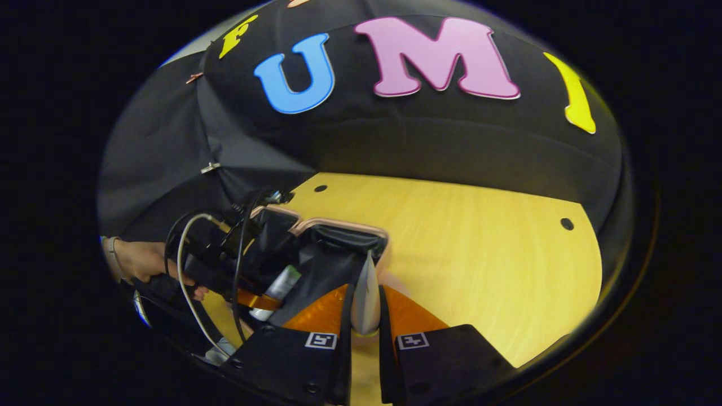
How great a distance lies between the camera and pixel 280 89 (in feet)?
1.33

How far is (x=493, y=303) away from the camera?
0.20 meters

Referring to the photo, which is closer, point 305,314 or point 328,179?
point 305,314

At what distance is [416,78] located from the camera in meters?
0.30

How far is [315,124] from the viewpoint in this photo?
0.52 m

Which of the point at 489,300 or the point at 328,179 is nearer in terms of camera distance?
the point at 489,300

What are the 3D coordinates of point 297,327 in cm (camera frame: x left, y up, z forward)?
(3.4, -7.1, 6.9)

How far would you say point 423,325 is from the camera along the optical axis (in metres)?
0.07

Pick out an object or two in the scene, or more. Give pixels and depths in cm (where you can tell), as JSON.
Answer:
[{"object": "small pale tube", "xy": [365, 293]}, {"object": "yellow wooden table", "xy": [479, 254], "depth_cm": 30.3}, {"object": "suitcase", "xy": [343, 228], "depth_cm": 36.3}]

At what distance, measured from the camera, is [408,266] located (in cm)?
32.9

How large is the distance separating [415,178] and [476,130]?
0.28 metres

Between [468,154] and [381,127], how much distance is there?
10.26 inches

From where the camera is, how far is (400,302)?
10.3 cm

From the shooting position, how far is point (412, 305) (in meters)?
0.10

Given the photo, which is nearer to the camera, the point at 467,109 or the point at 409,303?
the point at 409,303

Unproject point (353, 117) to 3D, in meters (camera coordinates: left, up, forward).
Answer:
(0.025, 0.298, 0.462)

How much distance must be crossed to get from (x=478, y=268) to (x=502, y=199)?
287 mm

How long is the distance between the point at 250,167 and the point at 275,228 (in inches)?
16.42
